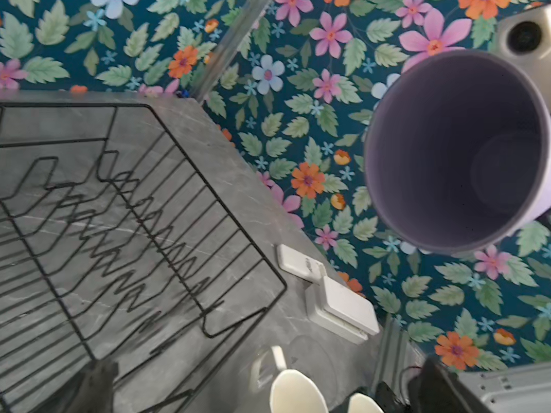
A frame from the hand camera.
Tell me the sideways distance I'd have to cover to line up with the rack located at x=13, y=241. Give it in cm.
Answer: 28.1 centimeters left.
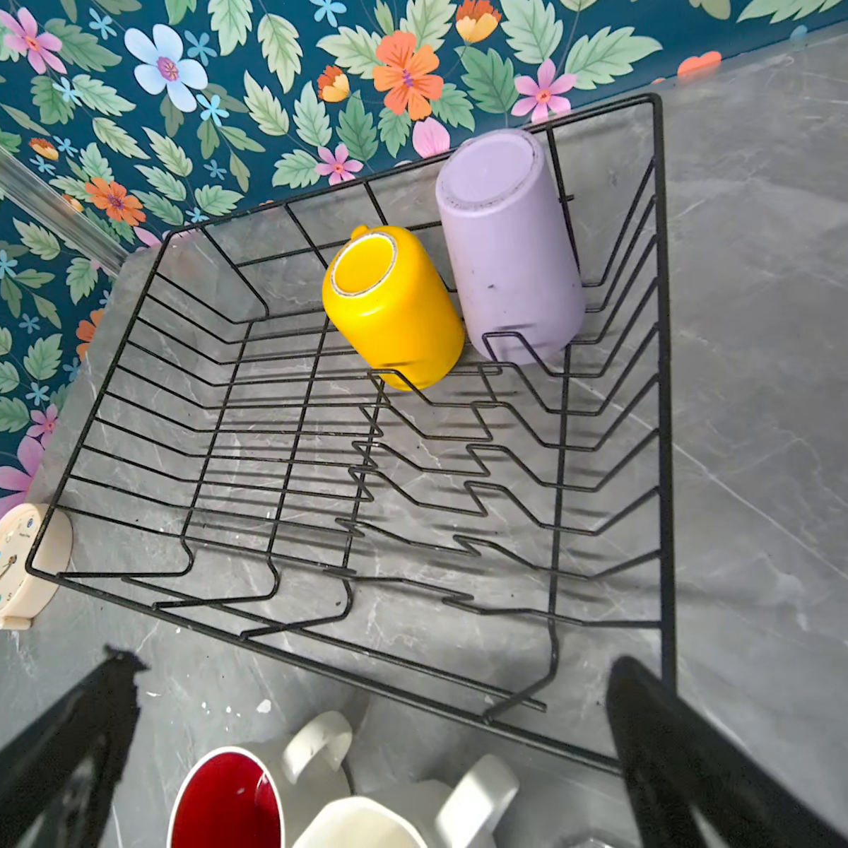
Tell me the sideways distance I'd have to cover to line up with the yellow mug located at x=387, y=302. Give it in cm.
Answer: 1.8 centimeters right.
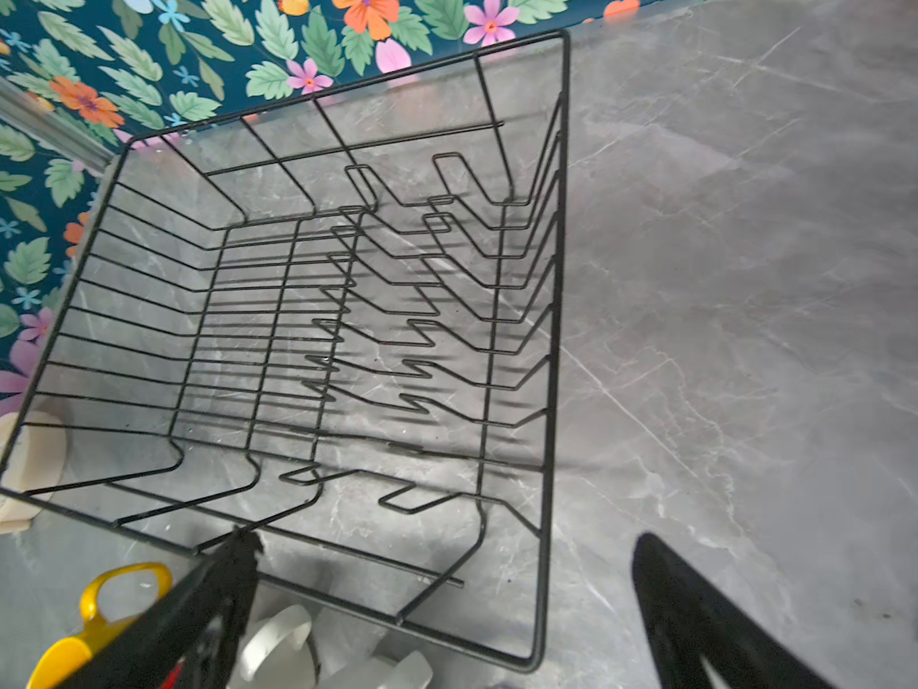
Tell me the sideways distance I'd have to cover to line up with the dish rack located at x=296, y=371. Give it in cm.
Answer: 13.9 centimeters left.
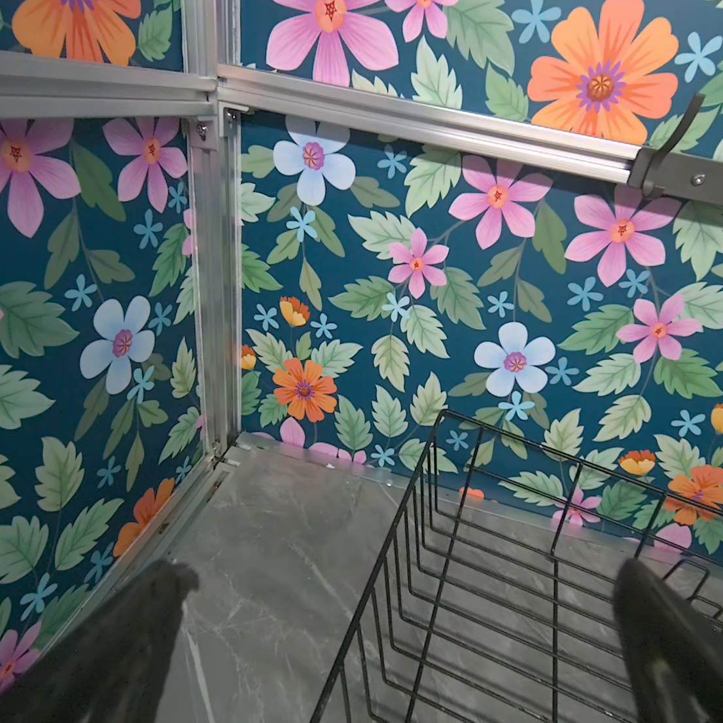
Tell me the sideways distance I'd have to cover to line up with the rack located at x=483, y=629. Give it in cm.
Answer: 8.4 centimeters right.
